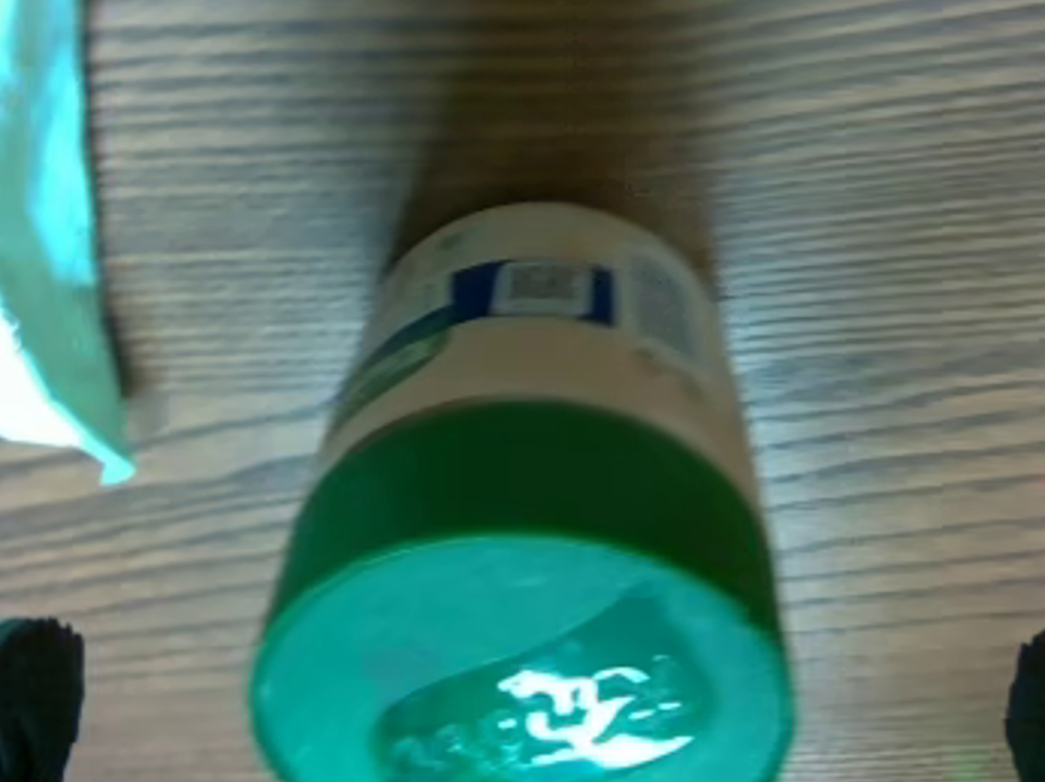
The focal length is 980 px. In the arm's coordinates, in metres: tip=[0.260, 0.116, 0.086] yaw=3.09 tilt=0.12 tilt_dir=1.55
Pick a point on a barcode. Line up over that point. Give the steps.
Barcode: pixel (539, 285)
Spot straight below the gripper: (545, 597)
Offset right in the picture ≈ -0.001 m
Offset up in the picture ≈ 0.009 m
Picture right, in the arm's axes = (cos(yaw), sin(yaw)) = (cos(3.09), sin(3.09)) = (-0.999, 0.052)
Picture up, in the arm's axes = (-sin(yaw), cos(yaw)) = (-0.052, -0.999)
Move = offset right × picture right + offset up × picture up = -0.001 × (-0.999, 0.052) + 0.009 × (-0.052, -0.999) = (0.001, -0.009) m
Goal = tip + move = (0.260, 0.116) + (0.001, -0.009) = (0.261, 0.107) m
Distance to move = √(0.001² + (-0.009)²) = 0.009 m
Lined up to begin with (within 0.02 m)? 0.009 < 0.02, so yes
